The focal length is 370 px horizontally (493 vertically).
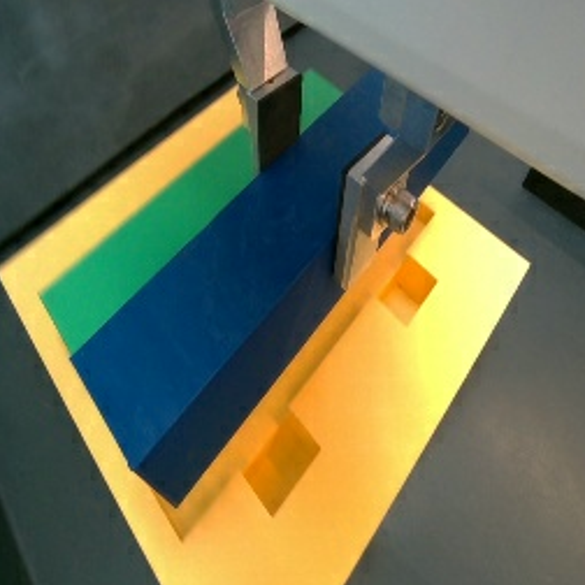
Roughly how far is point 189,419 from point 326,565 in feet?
0.297

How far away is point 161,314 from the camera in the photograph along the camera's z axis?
0.110m

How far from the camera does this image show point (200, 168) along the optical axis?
0.706ft

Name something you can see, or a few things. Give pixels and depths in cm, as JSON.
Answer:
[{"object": "yellow board", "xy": [428, 347], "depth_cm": 19.6}, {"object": "green bar", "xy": [138, 268], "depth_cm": 18.5}]

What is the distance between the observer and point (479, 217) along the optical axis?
0.306 meters

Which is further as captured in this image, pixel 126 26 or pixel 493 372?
pixel 126 26

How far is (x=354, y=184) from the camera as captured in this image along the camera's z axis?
10.5 centimetres

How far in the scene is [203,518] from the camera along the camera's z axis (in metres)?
0.161

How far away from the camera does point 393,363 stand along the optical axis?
192 mm

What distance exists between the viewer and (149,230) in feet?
0.640

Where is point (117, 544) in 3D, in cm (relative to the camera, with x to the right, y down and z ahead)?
(-9.9, 10.7, 20.2)

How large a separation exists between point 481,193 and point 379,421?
0.709 feet

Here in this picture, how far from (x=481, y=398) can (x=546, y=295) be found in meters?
0.090

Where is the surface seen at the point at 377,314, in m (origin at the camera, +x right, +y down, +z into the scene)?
(0.048, 0.009, 0.205)

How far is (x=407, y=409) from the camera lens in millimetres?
181

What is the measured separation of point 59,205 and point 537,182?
0.411 metres

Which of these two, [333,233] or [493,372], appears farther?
[493,372]

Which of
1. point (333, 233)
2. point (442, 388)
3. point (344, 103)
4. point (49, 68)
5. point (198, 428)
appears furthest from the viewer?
point (49, 68)
